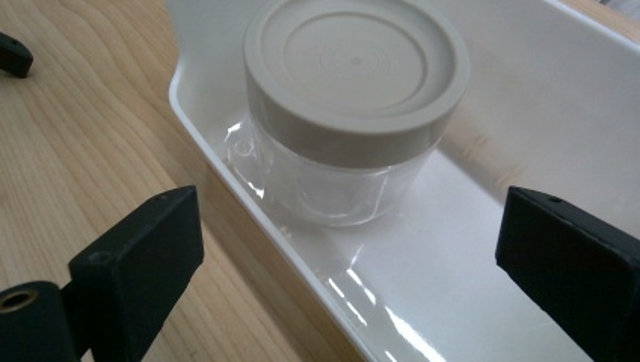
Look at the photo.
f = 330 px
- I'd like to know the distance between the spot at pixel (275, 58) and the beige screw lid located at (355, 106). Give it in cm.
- approximately 3.3 cm
